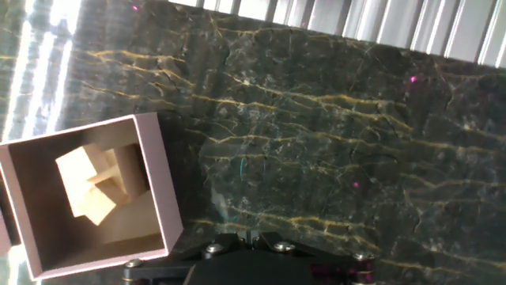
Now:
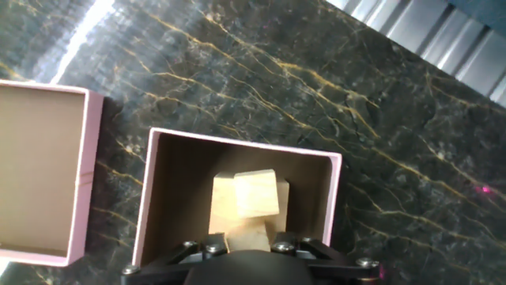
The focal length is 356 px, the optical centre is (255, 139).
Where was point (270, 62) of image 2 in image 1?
[88, 56]
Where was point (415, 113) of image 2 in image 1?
[214, 55]
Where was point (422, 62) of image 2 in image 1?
[204, 11]
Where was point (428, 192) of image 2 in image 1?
[247, 114]
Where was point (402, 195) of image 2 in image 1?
[229, 124]
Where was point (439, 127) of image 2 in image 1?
[237, 59]
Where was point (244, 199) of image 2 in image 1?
[69, 174]
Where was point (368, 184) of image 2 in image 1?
[199, 125]
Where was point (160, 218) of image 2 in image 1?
[54, 205]
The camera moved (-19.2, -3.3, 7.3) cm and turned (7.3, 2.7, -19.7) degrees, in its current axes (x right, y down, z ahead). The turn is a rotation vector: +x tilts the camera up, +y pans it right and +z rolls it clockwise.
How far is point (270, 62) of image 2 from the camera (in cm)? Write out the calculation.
Match in image 1: (88, 56)
Lens distortion: small
Without the rotation = (88, 56) rotated by (-7.3, -2.7, 19.7) degrees = (103, 47)
Parallax in x = 103 - 270 = -167 px
Pixels from centre = 103 - 255 = -152 px
Depth = (focal length * move right - pixels from centre * move ahead) / parallax = (356 * (-19.2) - (-152) * 7.3) / (-167) = (-6835.2 - (-1109.6)) / (-167) = -5725.6 / (-167) = 34.3 cm
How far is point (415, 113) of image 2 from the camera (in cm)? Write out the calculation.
Match in image 1: (214, 55)
Lens distortion: small
Without the rotation = (214, 55) rotated by (-7.3, -2.7, 19.7) degrees = (221, 89)
Parallax in x = 221 - 415 = -194 px
Pixels from centre = 221 - 255 = -34 px
Depth = (focal length * move right - pixels from centre * move ahead) / parallax = (356 * (-19.2) - (-34) * 7.3) / (-194) = (-6835.2 - (-248.2)) / (-194) = -6587 / (-194) = 34.0 cm
